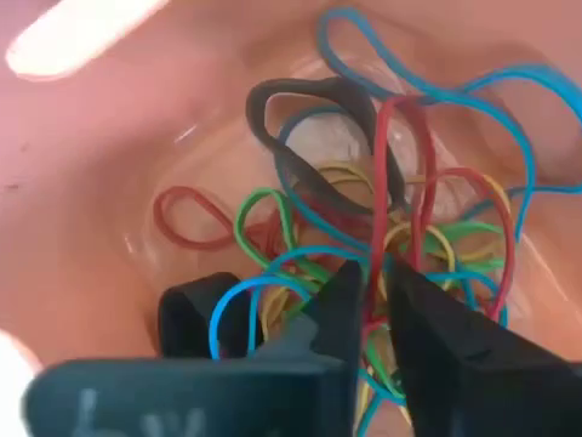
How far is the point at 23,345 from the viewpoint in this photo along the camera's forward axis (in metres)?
0.10

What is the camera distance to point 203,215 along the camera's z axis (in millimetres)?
135

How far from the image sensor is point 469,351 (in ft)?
0.19

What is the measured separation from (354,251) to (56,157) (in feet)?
0.27

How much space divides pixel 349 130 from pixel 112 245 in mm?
86

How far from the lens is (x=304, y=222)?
12.4 centimetres

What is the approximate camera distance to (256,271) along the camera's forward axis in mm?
132

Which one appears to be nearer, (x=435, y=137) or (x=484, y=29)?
(x=484, y=29)

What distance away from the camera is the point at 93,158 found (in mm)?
115

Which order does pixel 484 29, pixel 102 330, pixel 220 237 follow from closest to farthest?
pixel 484 29, pixel 102 330, pixel 220 237

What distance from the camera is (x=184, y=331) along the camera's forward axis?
119 millimetres

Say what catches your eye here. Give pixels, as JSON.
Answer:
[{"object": "red band", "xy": [399, 158]}]

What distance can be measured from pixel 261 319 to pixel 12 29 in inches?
3.37

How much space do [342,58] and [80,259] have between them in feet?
0.32

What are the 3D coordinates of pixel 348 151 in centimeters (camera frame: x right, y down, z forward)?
(1.9, -2.2, 12.7)

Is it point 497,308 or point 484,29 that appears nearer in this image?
point 484,29

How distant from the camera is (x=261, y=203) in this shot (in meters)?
0.13

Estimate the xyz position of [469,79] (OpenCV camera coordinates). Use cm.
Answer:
(4.8, -3.7, 10.2)
